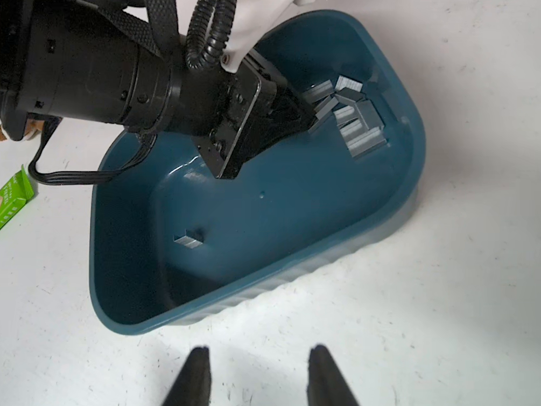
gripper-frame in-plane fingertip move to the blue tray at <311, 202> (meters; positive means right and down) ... (0.043, 0.065)
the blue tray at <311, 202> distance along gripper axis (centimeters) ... 16.7
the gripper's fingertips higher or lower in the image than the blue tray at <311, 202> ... lower
